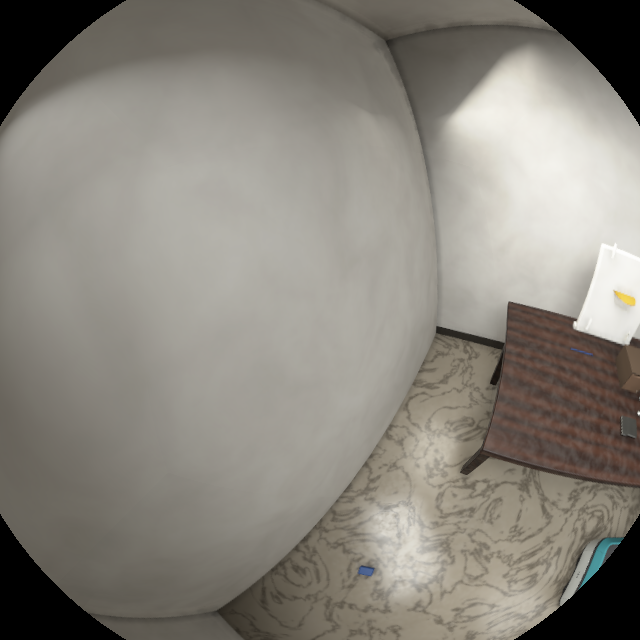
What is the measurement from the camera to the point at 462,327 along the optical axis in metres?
1.812

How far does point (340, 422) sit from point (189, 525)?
733 millimetres

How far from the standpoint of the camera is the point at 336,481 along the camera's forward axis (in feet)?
3.545

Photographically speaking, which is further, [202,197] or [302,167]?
[302,167]

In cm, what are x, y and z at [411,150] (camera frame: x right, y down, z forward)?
(52.3, -96.8, 95.9)

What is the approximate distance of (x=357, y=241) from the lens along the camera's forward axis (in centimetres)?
72.5

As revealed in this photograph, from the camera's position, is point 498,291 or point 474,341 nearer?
point 498,291

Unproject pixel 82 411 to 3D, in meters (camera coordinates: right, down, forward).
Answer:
(-0.429, 0.165, 0.218)

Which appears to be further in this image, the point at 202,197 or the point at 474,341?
the point at 474,341

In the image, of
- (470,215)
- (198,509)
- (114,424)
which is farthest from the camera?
(470,215)

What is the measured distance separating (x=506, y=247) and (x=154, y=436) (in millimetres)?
1970

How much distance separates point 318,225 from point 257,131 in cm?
29.9

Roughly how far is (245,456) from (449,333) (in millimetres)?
2056

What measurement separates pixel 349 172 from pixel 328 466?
124.1 centimetres

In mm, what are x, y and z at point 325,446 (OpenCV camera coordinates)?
(24, 545, 868)

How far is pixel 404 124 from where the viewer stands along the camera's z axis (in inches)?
33.83

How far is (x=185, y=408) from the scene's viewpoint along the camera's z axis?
0.393 metres

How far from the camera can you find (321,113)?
1.544 feet

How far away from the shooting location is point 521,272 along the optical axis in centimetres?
114.2

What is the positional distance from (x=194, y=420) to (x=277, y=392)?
0.796 ft

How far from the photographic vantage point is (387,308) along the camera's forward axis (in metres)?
1.009

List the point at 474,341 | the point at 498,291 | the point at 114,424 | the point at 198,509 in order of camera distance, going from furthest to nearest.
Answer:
the point at 474,341, the point at 498,291, the point at 198,509, the point at 114,424

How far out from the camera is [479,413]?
130.6cm
